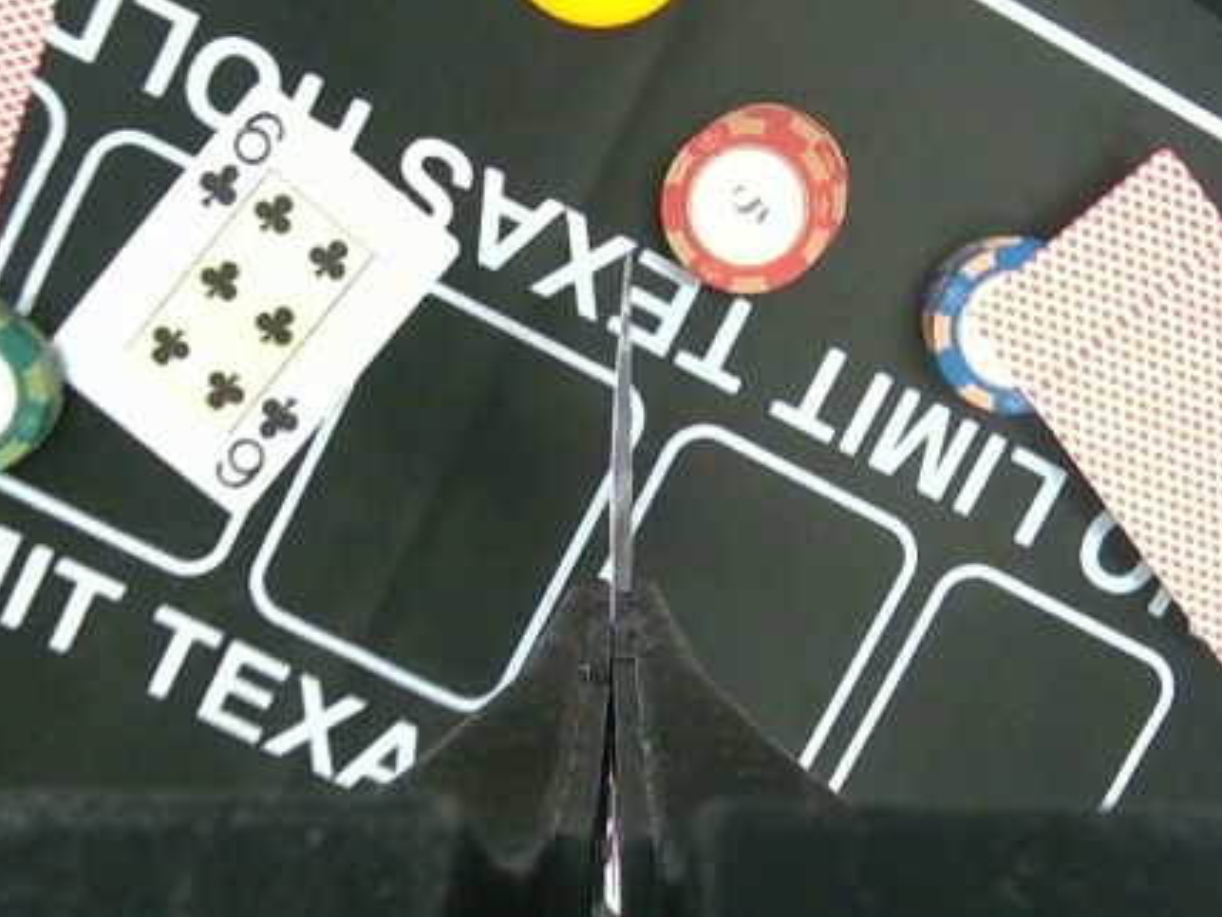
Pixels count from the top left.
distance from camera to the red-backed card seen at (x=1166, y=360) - 26.7 centimetres
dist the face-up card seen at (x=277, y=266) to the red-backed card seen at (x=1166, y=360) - 21.7 centimetres
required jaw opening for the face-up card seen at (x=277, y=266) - 8.7 centimetres
